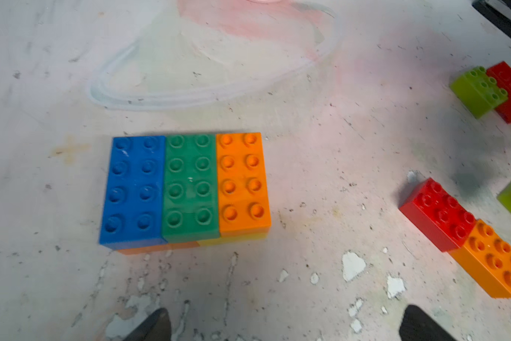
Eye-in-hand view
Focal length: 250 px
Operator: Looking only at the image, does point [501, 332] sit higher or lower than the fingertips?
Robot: lower
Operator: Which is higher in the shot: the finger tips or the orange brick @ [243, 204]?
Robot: the orange brick @ [243, 204]
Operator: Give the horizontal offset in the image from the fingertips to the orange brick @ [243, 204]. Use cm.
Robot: left: 2.7 cm
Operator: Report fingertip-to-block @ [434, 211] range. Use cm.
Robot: about 15.9 cm
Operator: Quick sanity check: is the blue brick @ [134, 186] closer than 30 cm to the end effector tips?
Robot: yep
